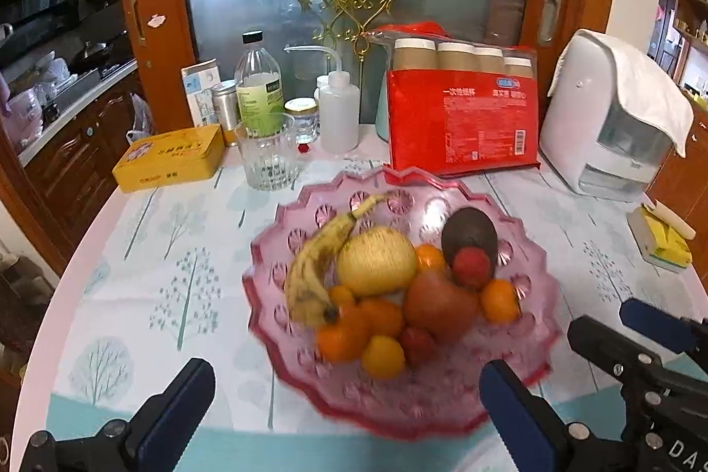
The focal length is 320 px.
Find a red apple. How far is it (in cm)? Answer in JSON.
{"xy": [440, 305], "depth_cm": 24.9}
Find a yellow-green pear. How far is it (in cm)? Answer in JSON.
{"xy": [376, 260], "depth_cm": 26.3}
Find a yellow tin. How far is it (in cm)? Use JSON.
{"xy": [169, 157], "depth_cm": 40.5}
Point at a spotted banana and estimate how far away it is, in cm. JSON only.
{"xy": [317, 266], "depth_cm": 25.9}
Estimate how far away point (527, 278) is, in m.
0.266
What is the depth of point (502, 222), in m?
0.298
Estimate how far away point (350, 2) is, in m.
0.381
